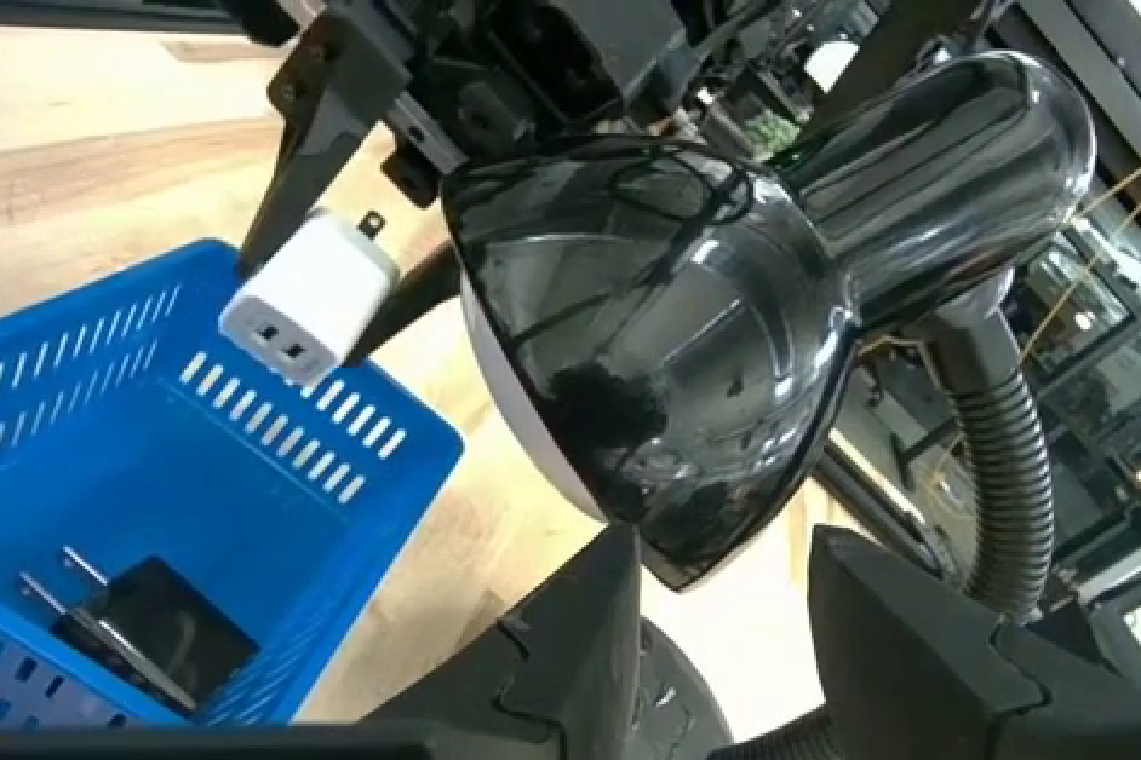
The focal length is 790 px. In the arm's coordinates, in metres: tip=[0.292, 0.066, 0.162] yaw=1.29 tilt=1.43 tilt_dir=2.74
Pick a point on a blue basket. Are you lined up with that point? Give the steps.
Blue basket: at (39, 487)
Spot straight below the gripper: below the image
Gap right in the image ≈ -0.109 m
Gap up in the image ≈ 0.104 m
Image right, in the arm's axes = (cos(yaw), sin(yaw)) = (cos(1.29), sin(1.29)) = (0.277, 0.961)
Image up, in the arm's axes = (-sin(yaw), cos(yaw)) = (-0.961, 0.277)
Move = gap right · image right + gap up · image up = -0.109 · (0.277, 0.961) + 0.104 · (-0.961, 0.277) = (-0.130, -0.076) m
Goal = tip + move = (0.292, 0.066) + (-0.130, -0.076) = (0.162, -0.010) m
Length of the move = √((-0.130)² + (-0.076)²) = 0.151 m
Lined up (within 0.02 m)? 0.151 ≥ 0.02, so no
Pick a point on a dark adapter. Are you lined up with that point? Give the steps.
Dark adapter: at (156, 635)
Spot straight below the gripper: below the image
Gap right in the image ≈ -0.058 m
Gap up in the image ≈ 0.074 m
Image right, in the arm's axes = (cos(yaw), sin(yaw)) = (cos(1.29), sin(1.29)) = (0.277, 0.961)
Image up, in the arm's axes = (-sin(yaw), cos(yaw)) = (-0.961, 0.277)
Move = gap right · image right + gap up · image up = -0.058 · (0.277, 0.961) + 0.074 · (-0.961, 0.277) = (-0.087, -0.035) m
Goal = tip + move = (0.292, 0.066) + (-0.087, -0.035) = (0.205, 0.031) m
Length of the move = √((-0.087)² + (-0.035)²) = 0.094 m
Lined up (within 0.02 m)? 0.094 ≥ 0.02, so no
